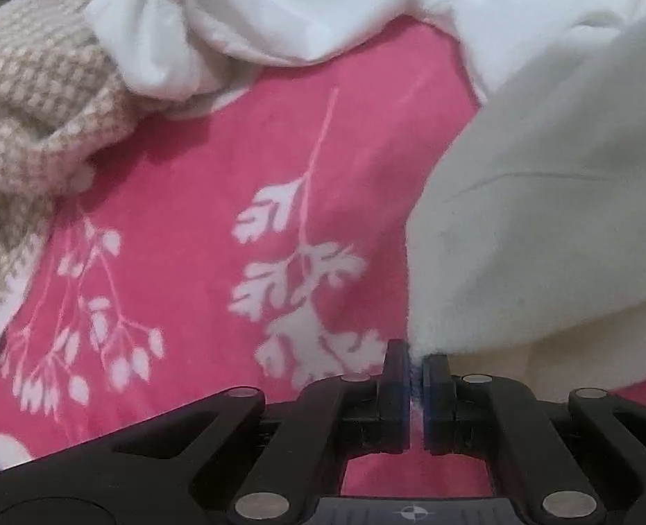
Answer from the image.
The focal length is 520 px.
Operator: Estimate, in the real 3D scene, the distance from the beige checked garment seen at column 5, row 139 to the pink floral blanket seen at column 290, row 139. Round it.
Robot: 20 centimetres
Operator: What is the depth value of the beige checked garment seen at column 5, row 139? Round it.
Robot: 30 centimetres
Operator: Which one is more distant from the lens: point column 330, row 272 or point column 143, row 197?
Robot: point column 143, row 197
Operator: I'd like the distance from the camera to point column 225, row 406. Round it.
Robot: 9 centimetres
